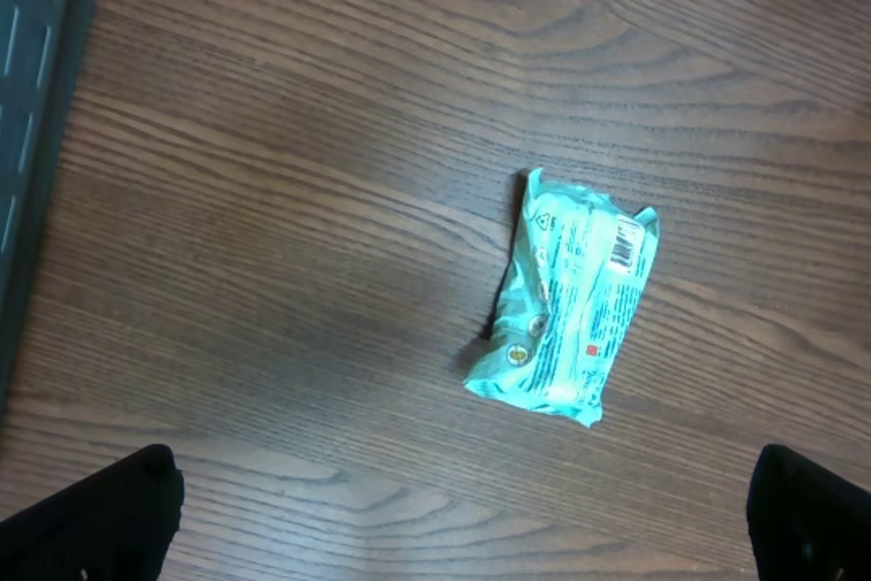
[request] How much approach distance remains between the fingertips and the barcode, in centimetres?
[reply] Approximately 19 centimetres
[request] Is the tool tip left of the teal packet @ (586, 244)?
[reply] Yes
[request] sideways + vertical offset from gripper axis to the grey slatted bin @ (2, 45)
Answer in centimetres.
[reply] Left: 16 centimetres, then up: 7 centimetres
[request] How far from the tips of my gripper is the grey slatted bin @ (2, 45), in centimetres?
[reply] Approximately 22 centimetres
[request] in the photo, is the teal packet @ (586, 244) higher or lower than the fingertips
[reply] Higher
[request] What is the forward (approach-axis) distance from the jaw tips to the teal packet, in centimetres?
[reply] Approximately 18 centimetres
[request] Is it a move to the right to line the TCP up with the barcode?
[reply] Yes
